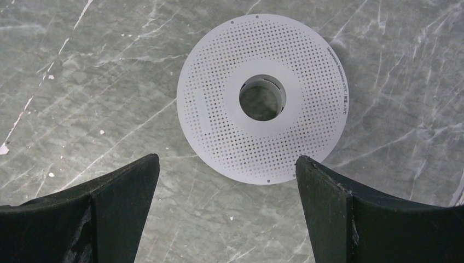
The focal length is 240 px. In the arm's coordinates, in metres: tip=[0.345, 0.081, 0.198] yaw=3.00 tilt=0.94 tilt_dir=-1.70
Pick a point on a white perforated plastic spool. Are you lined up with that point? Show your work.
White perforated plastic spool: pixel (261, 44)
Spot straight below the gripper: (233, 154)
Offset right in the image ≈ 0.033 m
Offset up in the image ≈ 0.129 m
Image right, in the arm's axes = (cos(yaw), sin(yaw)) = (cos(3.00), sin(3.00)) = (-0.990, 0.141)
Image up, in the arm's axes = (-sin(yaw), cos(yaw)) = (-0.141, -0.990)
Move = offset right × image right + offset up × image up = 0.033 × (-0.990, 0.141) + 0.129 × (-0.141, -0.990) = (-0.051, -0.123) m
New position = tip + move = (0.345, 0.081) + (-0.051, -0.123) = (0.294, -0.042) m
Length of the move = √((-0.051)² + (-0.123)²) = 0.133 m
Lined up (within 0.02 m)? 0.133 ≥ 0.02, so no
